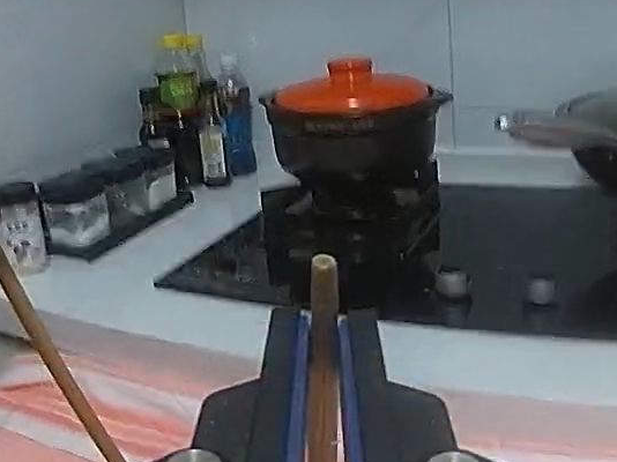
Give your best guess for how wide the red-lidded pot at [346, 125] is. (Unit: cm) 19.8 centimeters
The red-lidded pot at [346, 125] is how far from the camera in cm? 80.2 centimeters
